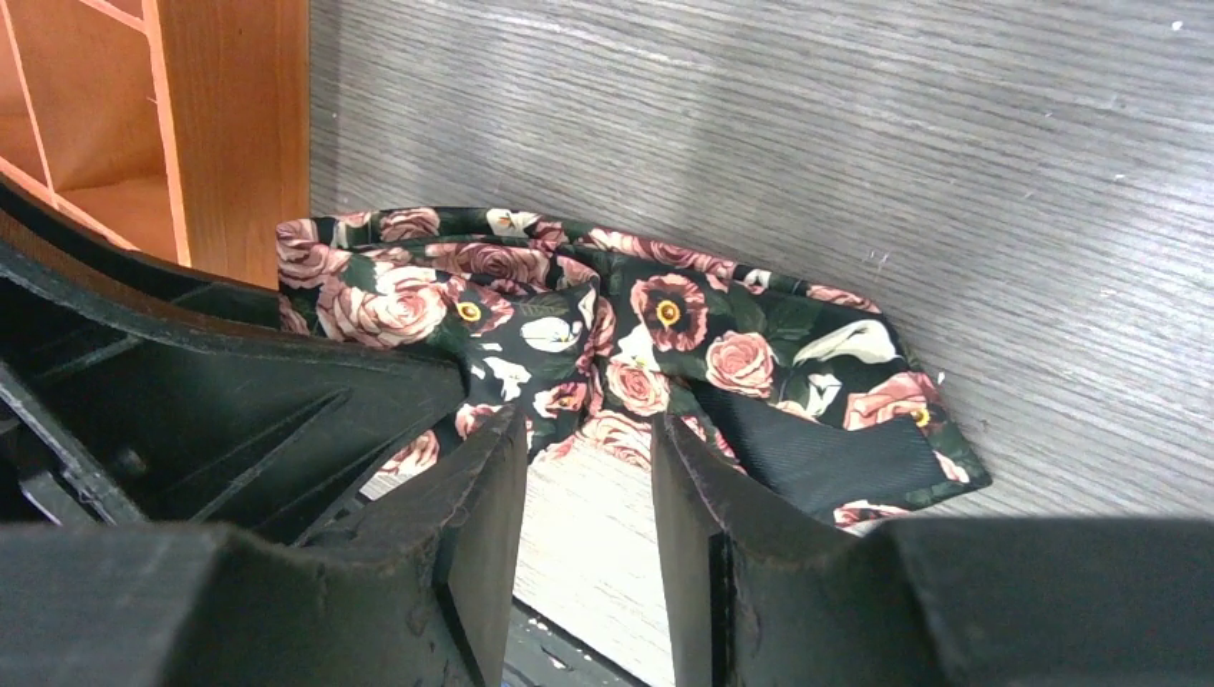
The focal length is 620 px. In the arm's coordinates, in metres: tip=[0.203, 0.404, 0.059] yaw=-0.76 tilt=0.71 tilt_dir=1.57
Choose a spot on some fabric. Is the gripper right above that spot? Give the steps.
Fabric: at (609, 328)
Going straight down, the gripper lands at: (648, 376)
Gap right in the picture ≈ -0.012 m
Gap up in the picture ≈ 0.013 m
Picture right, in the arm's axes = (cos(yaw), sin(yaw)) = (cos(-0.76), sin(-0.76)) = (0.725, -0.689)
Picture up, in the arm's axes = (-sin(yaw), cos(yaw)) = (0.689, 0.725)
Move = gap right · picture right + gap up · picture up = -0.012 · (0.725, -0.689) + 0.013 · (0.689, 0.725) = (0.000, 0.018) m
Target = tip + move = (0.203, 0.404) + (0.000, 0.018) = (0.203, 0.422) m
Distance to move = √(0.000² + 0.018²) = 0.018 m
Lined up (within 0.02 m)? 0.018 < 0.02, so yes
